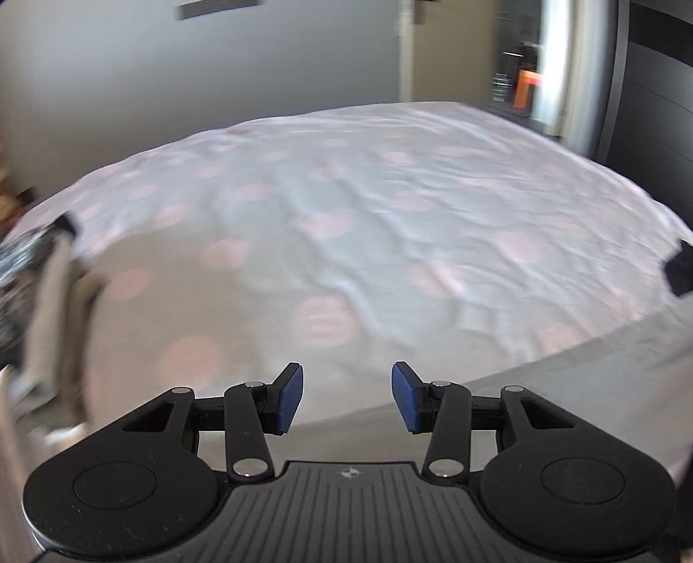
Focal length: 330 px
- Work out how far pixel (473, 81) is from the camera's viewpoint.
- Pixel (473, 81) sits about 1826 millimetres away.
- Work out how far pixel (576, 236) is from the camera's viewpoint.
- Pixel (576, 236) sits about 458 millimetres away.
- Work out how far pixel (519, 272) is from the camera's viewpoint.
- Pixel (519, 272) sits about 395 millimetres away.
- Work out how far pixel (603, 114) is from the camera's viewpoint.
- Pixel (603, 114) sits about 1267 millimetres away.
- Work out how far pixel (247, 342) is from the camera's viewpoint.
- Pixel (247, 342) sits about 326 millimetres away.
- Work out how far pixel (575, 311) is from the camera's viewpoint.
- Pixel (575, 311) sits about 343 millimetres away.
